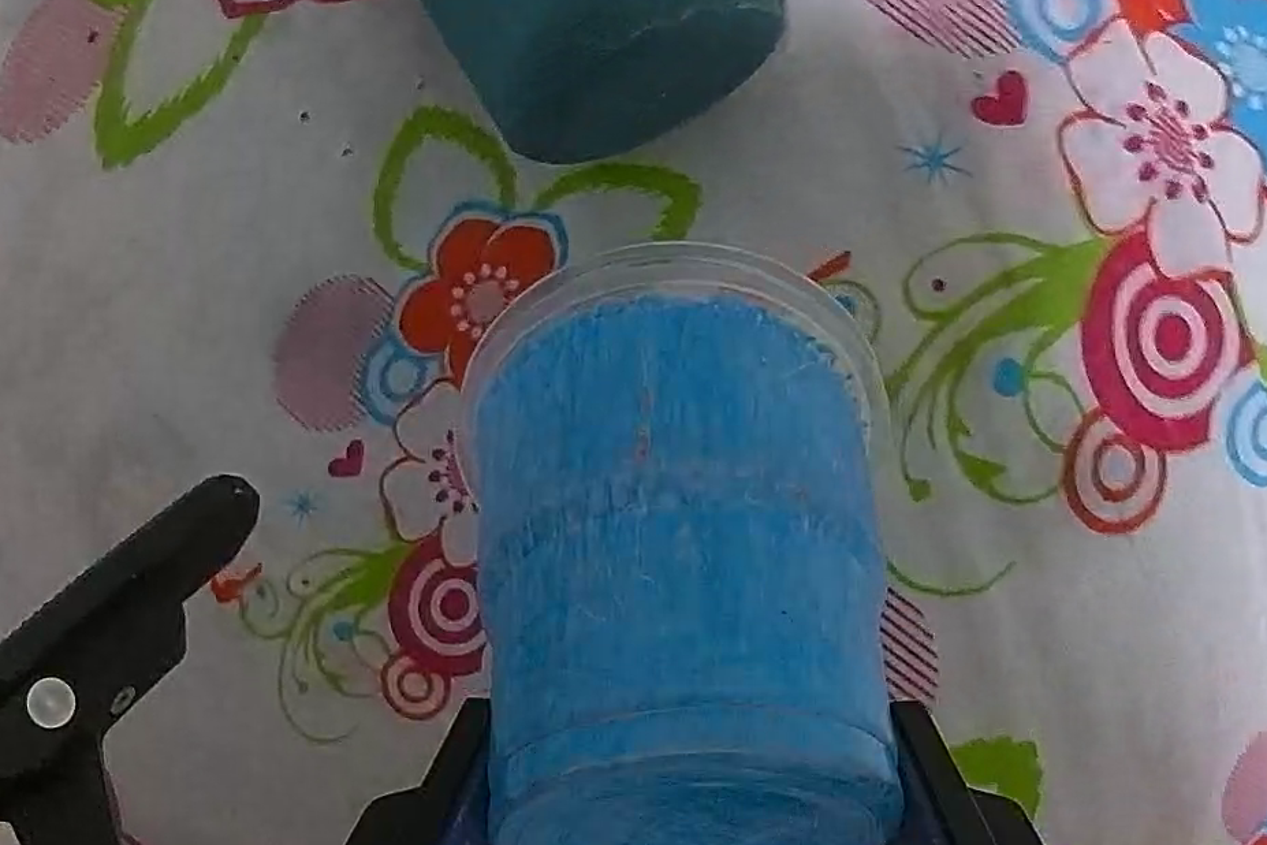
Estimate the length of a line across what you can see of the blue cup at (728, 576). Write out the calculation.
Real size ≈ 5.3 cm
Endpoints: (480, 593), (883, 567)
Size in the image = √((883 - 480)² + (593 - 567)²) = 404 px
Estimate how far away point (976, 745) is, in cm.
19.0
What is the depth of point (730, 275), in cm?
12.2
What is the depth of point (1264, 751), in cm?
19.2
